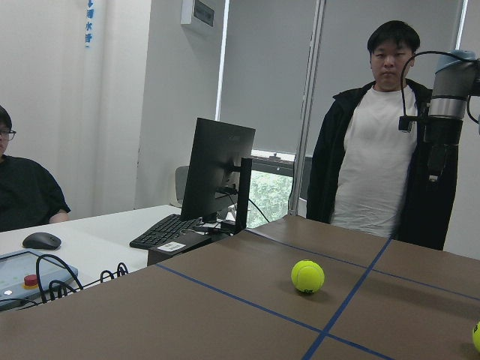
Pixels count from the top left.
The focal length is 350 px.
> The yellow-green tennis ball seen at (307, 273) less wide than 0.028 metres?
No.
